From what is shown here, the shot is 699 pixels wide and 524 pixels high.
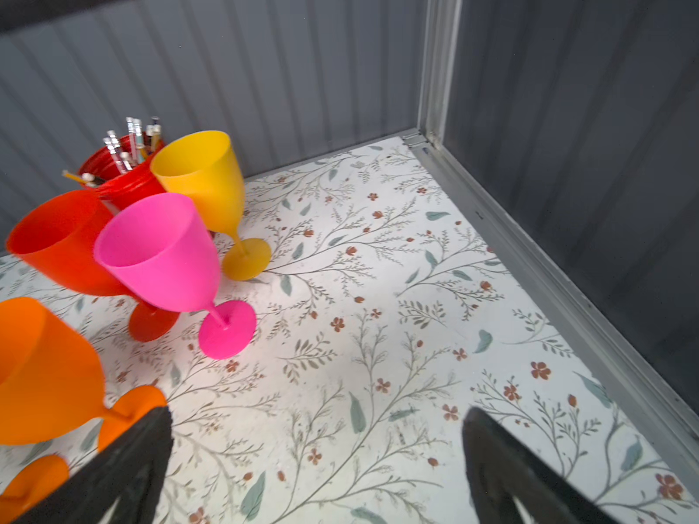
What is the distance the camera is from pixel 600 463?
0.840ft

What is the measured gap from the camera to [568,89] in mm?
332

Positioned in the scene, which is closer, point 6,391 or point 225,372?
point 6,391

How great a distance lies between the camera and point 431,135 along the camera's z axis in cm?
59.2

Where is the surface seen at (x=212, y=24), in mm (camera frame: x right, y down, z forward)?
(-197, -320, 395)

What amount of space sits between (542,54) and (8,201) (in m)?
0.85

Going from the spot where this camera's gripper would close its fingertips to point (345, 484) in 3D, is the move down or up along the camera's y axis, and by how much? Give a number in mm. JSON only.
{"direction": "down", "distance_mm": 128}

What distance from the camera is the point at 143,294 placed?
0.23 metres

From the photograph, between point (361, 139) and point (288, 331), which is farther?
point (361, 139)

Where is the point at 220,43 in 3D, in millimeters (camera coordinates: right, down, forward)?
(-193, -307, 413)

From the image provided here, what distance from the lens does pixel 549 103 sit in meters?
0.36

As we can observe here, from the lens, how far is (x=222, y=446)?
276mm

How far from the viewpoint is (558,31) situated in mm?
322

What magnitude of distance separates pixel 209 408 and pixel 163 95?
443 millimetres

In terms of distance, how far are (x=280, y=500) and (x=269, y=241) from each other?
0.29 m

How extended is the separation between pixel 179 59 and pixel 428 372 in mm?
522

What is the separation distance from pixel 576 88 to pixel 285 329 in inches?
15.35

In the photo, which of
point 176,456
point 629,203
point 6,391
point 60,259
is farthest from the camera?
point 629,203

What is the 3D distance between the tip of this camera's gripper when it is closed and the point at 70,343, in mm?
219

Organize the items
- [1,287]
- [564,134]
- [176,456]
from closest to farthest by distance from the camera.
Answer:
[176,456] → [564,134] → [1,287]

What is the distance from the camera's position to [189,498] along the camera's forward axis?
0.25 metres

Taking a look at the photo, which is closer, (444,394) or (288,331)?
(444,394)

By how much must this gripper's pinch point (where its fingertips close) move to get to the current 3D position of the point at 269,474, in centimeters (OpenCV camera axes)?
(-6.1, 13.1, 16.7)

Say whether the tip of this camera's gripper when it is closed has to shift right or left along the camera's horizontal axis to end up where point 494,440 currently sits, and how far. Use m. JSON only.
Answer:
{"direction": "right", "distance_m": 0.051}

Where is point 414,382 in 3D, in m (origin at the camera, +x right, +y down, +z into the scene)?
(0.061, 0.110, 0.300)

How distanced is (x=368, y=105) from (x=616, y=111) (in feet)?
1.19

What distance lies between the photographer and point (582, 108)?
0.32 meters
